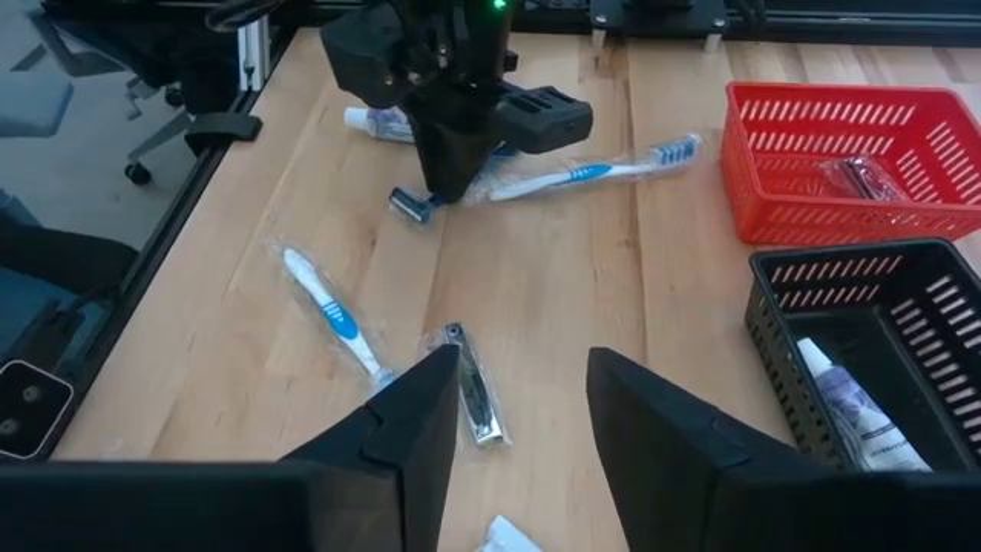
In image coordinates, must the toothbrush at pixel (342,322) move up or down to reach the white tube at pixel (883,453)? Answer in JSON. Answer: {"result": "down"}
Someone wants to drag the toothbrush at pixel (342,322) to the white tube at pixel (883,453). Do they drag it right or left in the picture? Answer in JSON. Answer: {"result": "right"}
gripper goes 0.25 metres forward, fingertips short of the toothbrush at pixel (342,322)? Answer in JSON. Answer: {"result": false}
